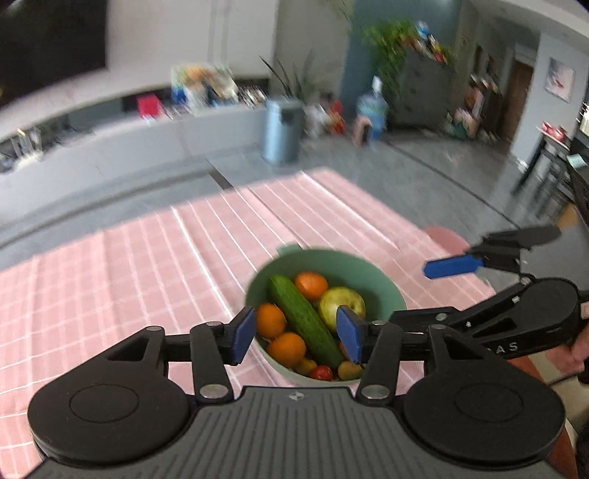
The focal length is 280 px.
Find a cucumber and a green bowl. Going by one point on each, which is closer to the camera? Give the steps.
Cucumber: pixel (303, 318), depth ≈ 32.3 cm
Green bowl: pixel (340, 268), depth ≈ 38.6 cm
Depths: 32.3 < 38.6
Closer to the camera: cucumber
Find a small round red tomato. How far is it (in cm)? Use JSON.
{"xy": [322, 373], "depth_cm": 28.6}
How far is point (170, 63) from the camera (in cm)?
133.6
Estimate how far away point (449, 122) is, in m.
3.09
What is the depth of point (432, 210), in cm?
147.3
